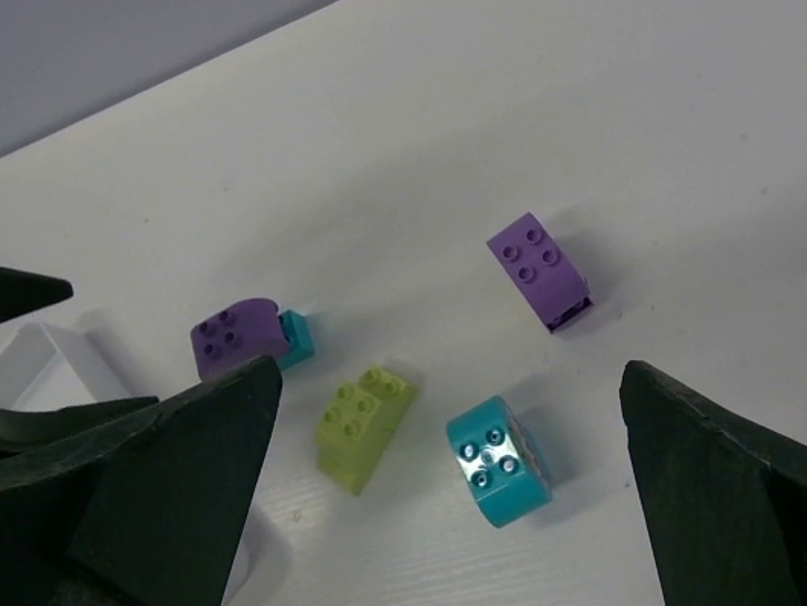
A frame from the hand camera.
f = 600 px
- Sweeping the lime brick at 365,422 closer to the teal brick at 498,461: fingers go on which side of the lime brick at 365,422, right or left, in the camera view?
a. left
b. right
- a
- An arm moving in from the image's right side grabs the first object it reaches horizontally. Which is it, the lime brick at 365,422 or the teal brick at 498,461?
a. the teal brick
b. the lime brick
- a
